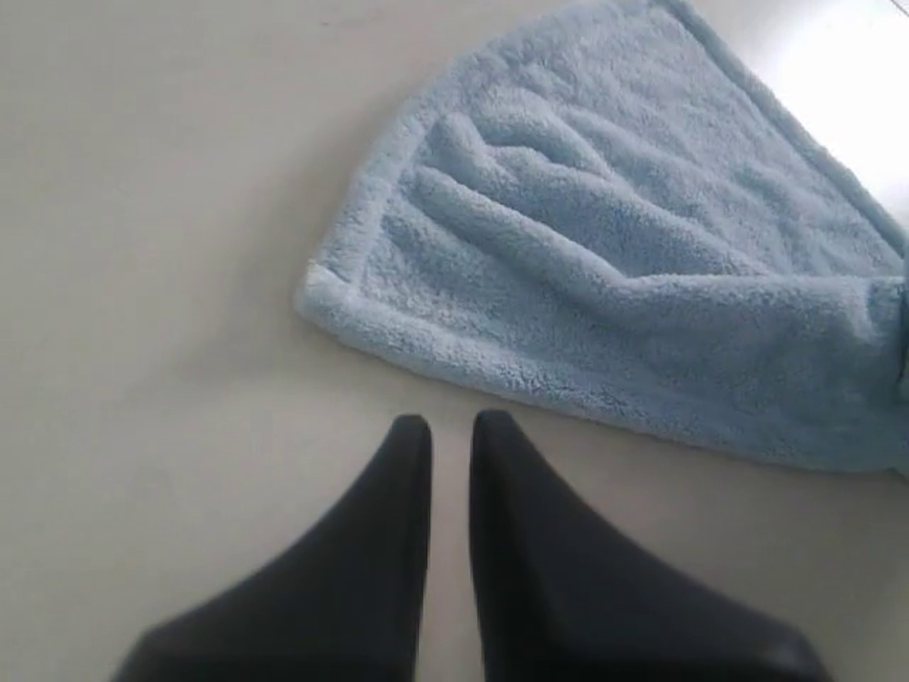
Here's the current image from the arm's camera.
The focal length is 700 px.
| distance camera to the towel @ <611, 270> | 0.292 m. |
| the towel @ <611, 270> left-right offset | Right 0.065 m. |
